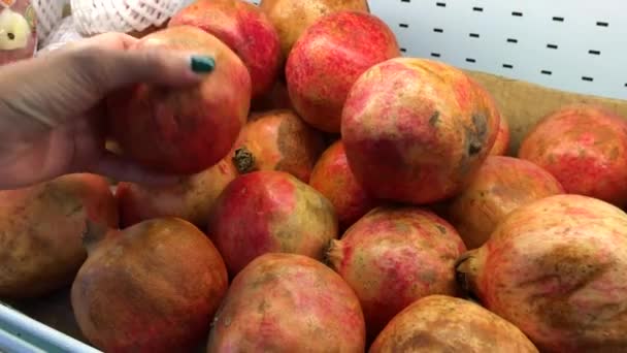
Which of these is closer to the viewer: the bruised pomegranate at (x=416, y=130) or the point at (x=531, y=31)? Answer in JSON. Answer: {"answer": "bruised pomegranate at (x=416, y=130)"}
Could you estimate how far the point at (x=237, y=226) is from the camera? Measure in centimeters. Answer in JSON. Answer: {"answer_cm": 69.3}
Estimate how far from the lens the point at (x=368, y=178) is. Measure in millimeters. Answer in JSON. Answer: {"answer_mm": 670}
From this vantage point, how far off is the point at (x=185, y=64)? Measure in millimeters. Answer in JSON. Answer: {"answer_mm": 582}
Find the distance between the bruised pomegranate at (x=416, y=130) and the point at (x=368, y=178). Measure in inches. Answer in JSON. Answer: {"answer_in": 2.0}
